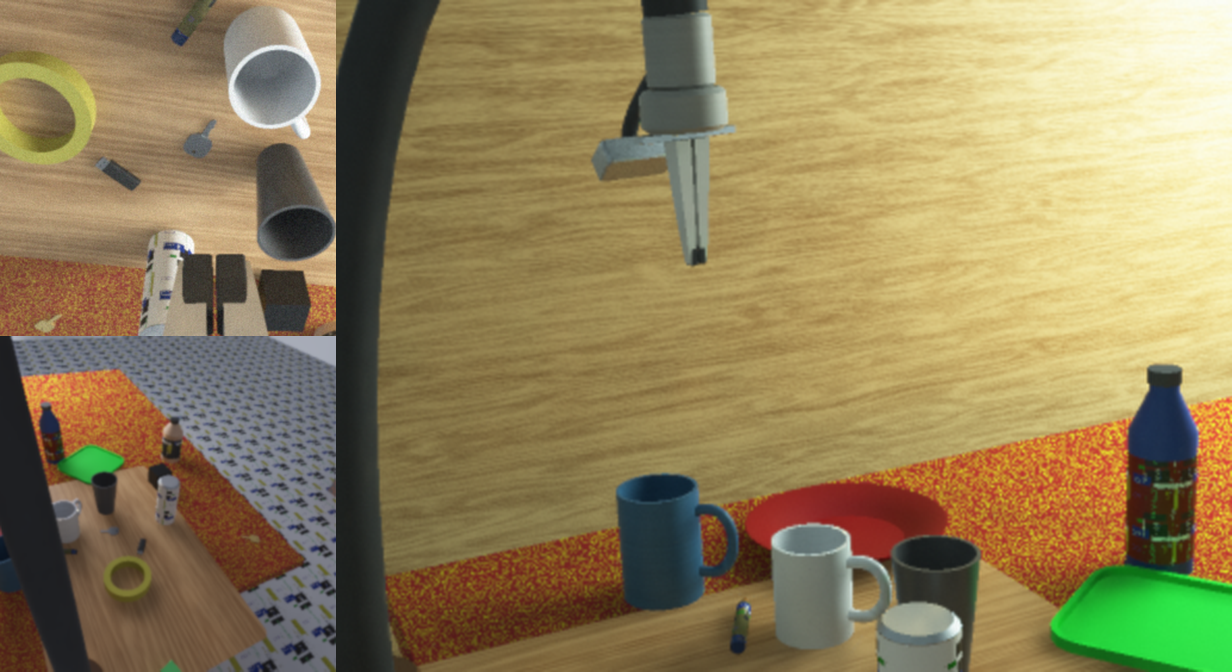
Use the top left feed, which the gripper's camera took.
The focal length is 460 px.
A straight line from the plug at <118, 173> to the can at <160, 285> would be 121 millimetres long.
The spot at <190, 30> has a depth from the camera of 374 millimetres.
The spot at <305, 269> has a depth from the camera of 558 millimetres.
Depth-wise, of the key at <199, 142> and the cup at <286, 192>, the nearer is the cup.
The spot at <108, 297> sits 609 millimetres from the camera.
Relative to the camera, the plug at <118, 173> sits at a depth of 472 millimetres.
